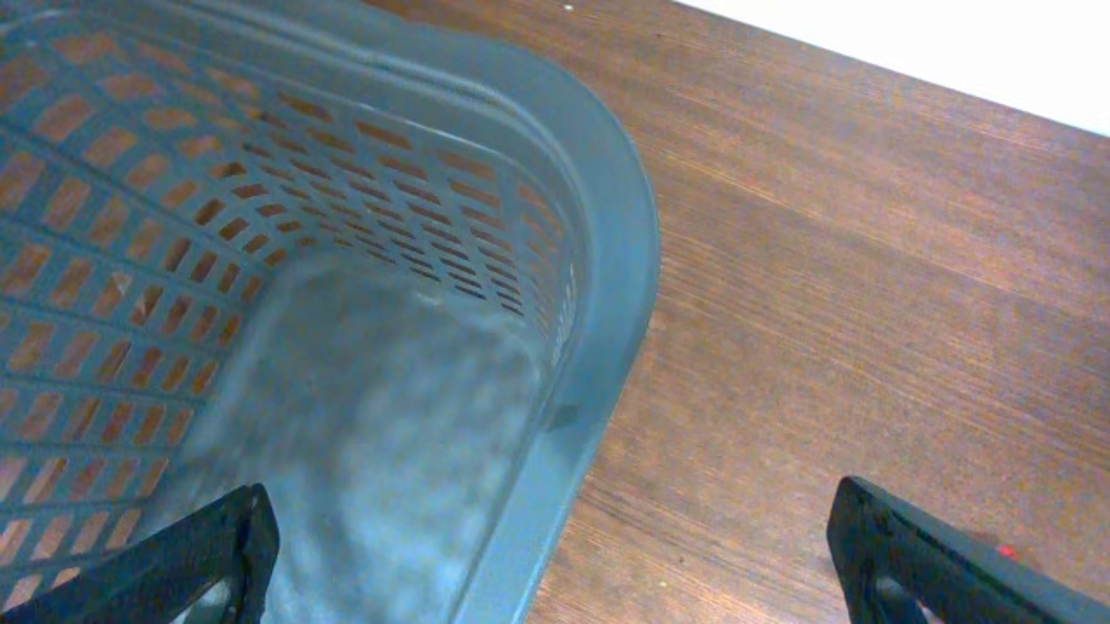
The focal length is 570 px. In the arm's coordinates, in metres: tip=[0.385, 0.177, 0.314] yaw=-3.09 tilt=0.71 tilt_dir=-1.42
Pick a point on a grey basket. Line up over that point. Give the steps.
Grey basket: pixel (422, 305)
Going straight down, the gripper lands at: (566, 497)
Gap right in the picture ≈ -0.124 m
Gap up in the picture ≈ 0.119 m
Picture right, in the arm's axes = (cos(yaw), sin(yaw)) = (cos(-3.09), sin(-3.09)) = (-0.999, -0.052)
Picture up, in the arm's axes = (-sin(yaw), cos(yaw)) = (0.052, -0.999)
Move = gap right × picture right + gap up × picture up = -0.124 × (-0.999, -0.052) + 0.119 × (0.052, -0.999) = (0.130, -0.112) m
Goal = tip + move = (0.385, 0.177) + (0.130, -0.112) = (0.515, 0.065) m
Length of the move = √(0.130² + (-0.112)²) = 0.172 m
Lined up before the move (within 0.02 m)? 0.172 ≥ 0.02, so no
